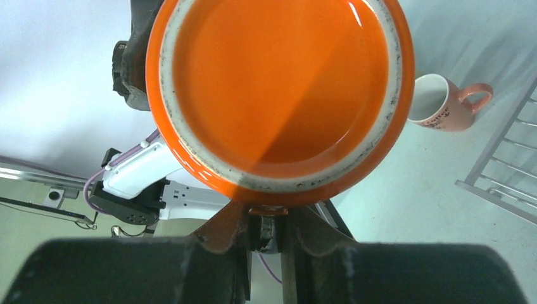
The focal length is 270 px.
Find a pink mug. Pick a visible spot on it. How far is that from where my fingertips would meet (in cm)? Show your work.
Where the fingertips would meet: pixel (267, 183), depth ≈ 14.9 cm
Pink mug: pixel (442, 111), depth ≈ 34.2 cm
Forward = object depth - fingertip depth = 34.2 - 14.9 = 19.3 cm
Right of the fingertips ≈ 21.9 cm
Down from the fingertips ≈ -6.9 cm
Straight-line distance = √(forward² + right² + down²) = √(19.3² + 21.9² + (-6.9)²) = 30.0 cm
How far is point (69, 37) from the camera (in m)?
0.591
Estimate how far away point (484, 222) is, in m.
0.343
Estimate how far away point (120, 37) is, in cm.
61.6
